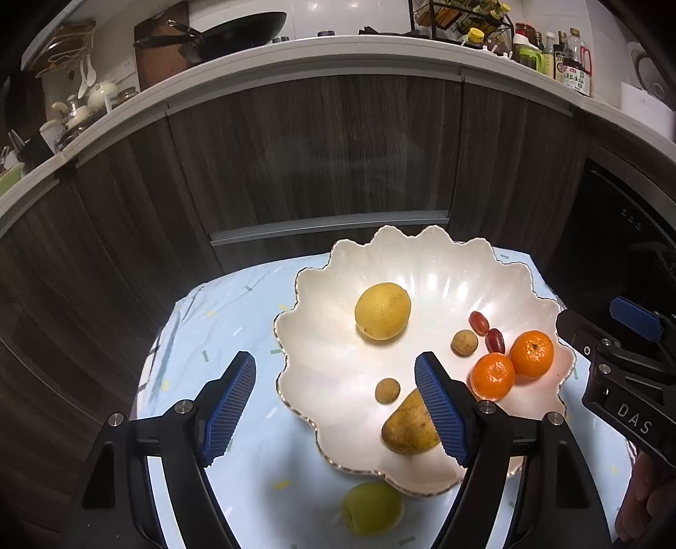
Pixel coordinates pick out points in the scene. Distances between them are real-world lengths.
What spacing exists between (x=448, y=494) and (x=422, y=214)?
547 millimetres

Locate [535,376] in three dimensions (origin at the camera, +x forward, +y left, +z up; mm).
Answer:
(177, -186, -83)

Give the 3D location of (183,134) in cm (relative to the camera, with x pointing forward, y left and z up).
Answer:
(39.1, 30.6, 30.9)

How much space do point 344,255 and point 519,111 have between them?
530 millimetres

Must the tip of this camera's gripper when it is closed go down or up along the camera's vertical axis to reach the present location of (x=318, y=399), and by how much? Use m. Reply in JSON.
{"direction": "down", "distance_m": 0.060}

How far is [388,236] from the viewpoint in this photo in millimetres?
307

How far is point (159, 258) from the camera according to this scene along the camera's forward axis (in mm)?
604

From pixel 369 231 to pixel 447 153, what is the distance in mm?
252

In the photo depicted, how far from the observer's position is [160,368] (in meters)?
0.251

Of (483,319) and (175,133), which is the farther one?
(175,133)

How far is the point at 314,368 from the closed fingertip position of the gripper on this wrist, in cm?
10.8

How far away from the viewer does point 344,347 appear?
26.5cm

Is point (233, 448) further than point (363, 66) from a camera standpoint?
No

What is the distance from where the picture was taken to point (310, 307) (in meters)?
0.259

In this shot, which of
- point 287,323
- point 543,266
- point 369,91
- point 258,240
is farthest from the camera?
point 543,266

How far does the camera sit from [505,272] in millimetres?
257

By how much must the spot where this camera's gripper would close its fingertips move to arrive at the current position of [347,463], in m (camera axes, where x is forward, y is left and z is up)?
(0.009, -0.008, -0.079)

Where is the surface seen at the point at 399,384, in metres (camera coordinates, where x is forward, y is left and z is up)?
(0.217, -0.058, -0.087)

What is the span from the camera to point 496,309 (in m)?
0.262

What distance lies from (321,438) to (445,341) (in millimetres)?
171

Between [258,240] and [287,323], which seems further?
[258,240]

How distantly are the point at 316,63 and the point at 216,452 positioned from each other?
517 millimetres

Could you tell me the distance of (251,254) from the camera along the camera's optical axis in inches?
24.46

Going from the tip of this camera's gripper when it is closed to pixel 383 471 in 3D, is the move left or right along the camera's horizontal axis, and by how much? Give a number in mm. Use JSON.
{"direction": "right", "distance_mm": 32}

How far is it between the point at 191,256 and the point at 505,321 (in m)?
0.689

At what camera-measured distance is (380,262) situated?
0.306 m

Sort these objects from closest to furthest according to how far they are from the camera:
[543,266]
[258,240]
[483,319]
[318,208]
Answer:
[483,319] → [318,208] → [258,240] → [543,266]
